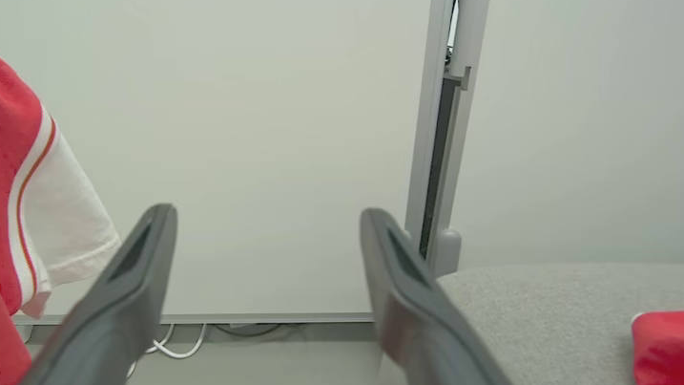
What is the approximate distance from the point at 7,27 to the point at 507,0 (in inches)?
26.66

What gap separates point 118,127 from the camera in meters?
0.644

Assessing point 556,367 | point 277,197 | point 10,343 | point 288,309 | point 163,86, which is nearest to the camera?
point 10,343

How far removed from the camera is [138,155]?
664mm

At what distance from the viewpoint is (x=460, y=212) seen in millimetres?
780

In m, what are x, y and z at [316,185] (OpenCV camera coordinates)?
(-0.042, -0.010, 0.726)

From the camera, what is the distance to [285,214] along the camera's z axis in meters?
0.737

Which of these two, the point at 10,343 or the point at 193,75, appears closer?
the point at 10,343

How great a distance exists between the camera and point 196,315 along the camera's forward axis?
788mm

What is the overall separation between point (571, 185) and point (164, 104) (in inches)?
25.04

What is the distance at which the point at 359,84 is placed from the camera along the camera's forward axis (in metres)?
0.675

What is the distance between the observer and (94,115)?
632 mm

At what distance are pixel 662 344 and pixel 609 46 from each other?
0.519 meters

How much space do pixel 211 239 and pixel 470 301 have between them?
441mm

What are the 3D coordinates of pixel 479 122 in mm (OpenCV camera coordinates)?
(198, -102, 723)

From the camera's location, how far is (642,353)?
32.0cm

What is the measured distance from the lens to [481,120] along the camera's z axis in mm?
722

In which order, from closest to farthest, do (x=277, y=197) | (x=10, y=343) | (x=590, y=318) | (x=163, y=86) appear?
1. (x=10, y=343)
2. (x=590, y=318)
3. (x=163, y=86)
4. (x=277, y=197)

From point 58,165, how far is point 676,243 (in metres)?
0.942

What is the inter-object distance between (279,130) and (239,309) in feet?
1.072

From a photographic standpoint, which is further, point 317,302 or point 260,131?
point 317,302

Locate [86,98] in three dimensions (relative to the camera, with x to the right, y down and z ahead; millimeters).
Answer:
(-365, -134, 622)

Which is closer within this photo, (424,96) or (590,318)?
(590,318)
